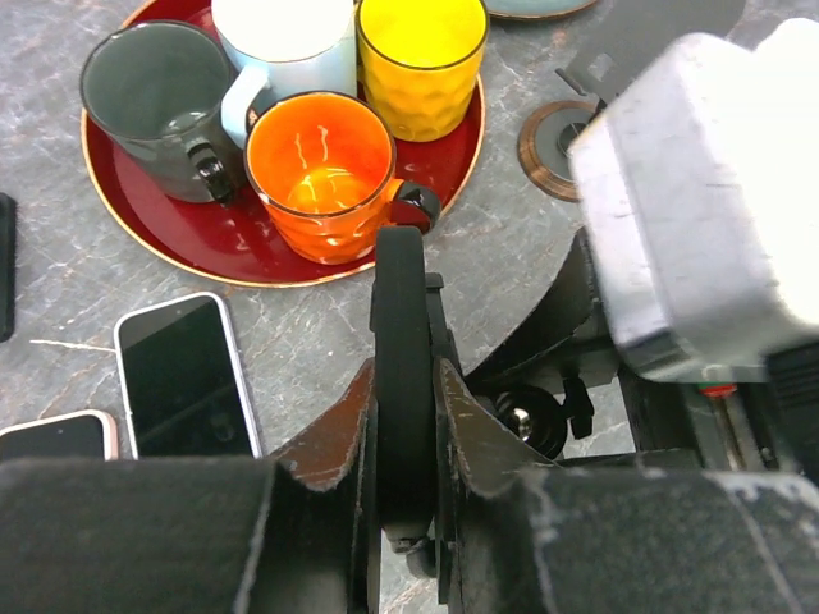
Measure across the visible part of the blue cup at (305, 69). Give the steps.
Real span ≈ 7.3 cm
Edge pixels: (240, 73), (355, 67)
Span in pixels = √((355 - 240)² + (73 - 67)²) = 115 px
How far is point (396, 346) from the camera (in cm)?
11.2
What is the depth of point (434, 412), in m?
0.108
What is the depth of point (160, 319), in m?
0.340
